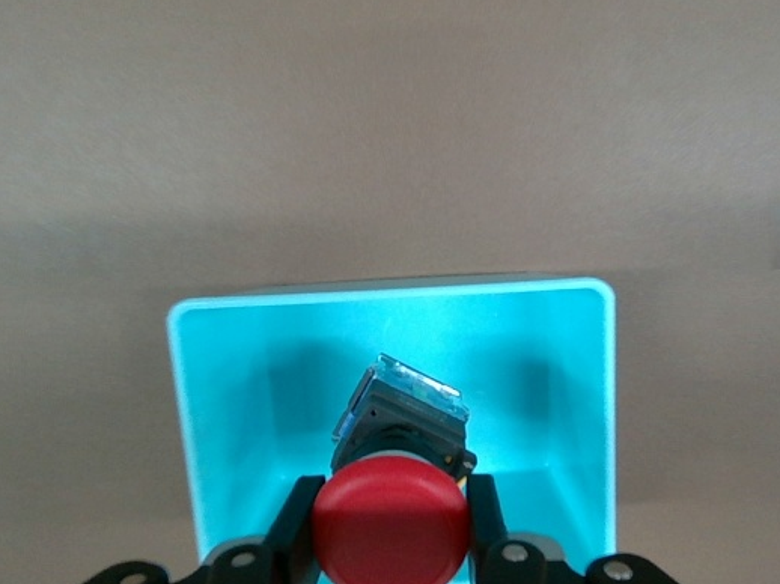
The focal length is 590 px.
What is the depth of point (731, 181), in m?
0.244
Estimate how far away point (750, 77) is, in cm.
23.7
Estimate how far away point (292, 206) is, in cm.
24.3
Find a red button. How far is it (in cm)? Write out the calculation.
Location: (389, 518)
Opposite edges: (313, 529), (469, 529)
Span in the image = 469 - 313 = 156 px
Physical span ~ 3.5 cm
Depth = focal length * physical span / span in the image = 590 * 3.5 / 156 = 13.2 cm
